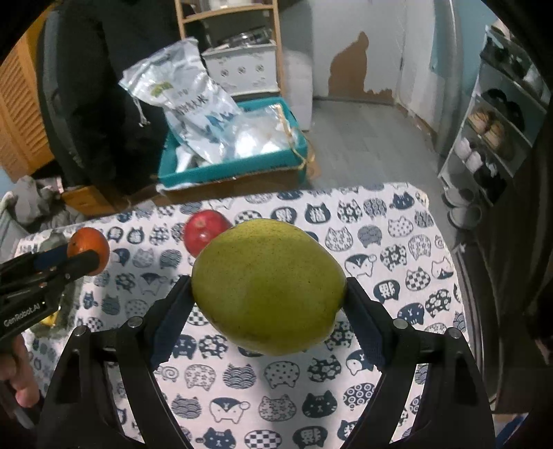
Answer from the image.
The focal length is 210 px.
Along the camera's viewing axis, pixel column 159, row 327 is 7 cm out.
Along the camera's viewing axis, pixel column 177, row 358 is 23 cm out.
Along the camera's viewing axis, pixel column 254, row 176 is 49 cm out.
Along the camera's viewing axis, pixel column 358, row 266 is 28 cm out.
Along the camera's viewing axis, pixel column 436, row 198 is 78 cm out.
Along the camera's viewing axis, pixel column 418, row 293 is 23 cm out.
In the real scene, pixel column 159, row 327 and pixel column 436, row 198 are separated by 113 cm, point to point.
